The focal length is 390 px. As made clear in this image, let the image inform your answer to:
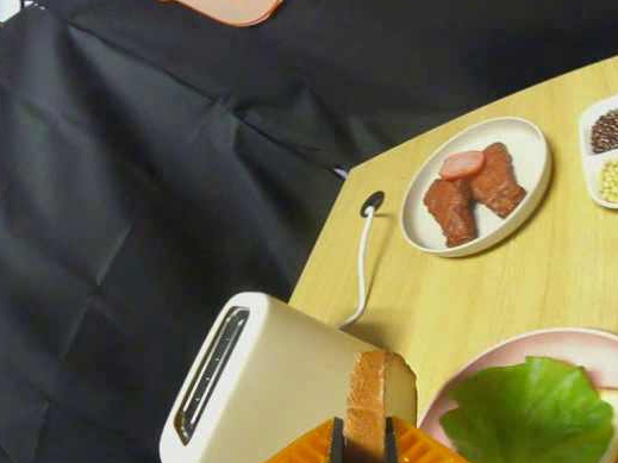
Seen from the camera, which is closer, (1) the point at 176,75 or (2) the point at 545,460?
(2) the point at 545,460

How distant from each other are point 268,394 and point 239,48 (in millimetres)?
872

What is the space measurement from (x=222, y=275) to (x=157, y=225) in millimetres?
233

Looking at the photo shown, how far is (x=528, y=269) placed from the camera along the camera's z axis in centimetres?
29.9

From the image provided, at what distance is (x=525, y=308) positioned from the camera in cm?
27.8

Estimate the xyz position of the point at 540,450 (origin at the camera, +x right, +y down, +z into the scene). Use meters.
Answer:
(0.136, 0.152, 0.170)

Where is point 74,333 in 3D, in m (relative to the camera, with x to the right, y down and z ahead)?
(-0.595, 0.270, 0.817)

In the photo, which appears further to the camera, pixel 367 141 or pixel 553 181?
pixel 367 141

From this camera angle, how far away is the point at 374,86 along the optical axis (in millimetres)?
795

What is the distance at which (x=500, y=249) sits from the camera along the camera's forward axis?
13.46 inches

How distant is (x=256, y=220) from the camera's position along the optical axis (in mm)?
1088

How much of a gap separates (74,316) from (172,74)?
2.594ft

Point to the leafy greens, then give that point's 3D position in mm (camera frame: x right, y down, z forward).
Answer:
(532, 421), at (139, 138, 190)

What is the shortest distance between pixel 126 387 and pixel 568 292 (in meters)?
0.973

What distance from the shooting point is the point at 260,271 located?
1.092 m

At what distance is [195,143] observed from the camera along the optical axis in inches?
40.90

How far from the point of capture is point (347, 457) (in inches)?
4.45

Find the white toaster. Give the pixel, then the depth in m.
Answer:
(253, 390), 0.281 m

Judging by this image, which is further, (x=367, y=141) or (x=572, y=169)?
(x=367, y=141)
